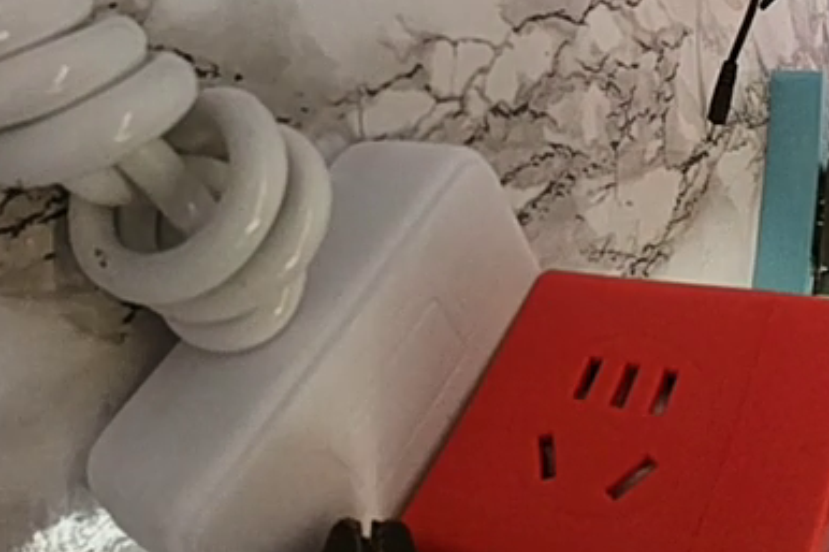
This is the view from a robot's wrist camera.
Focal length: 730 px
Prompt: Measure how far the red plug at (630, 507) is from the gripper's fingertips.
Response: About 3.6 centimetres

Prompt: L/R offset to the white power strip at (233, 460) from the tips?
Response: Left by 1.7 centimetres

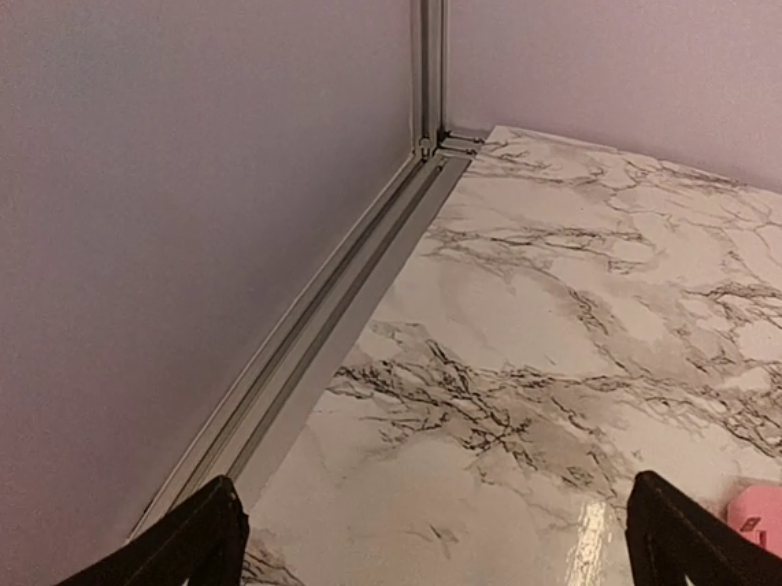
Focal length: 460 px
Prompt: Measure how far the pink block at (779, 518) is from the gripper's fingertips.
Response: About 19.5 centimetres

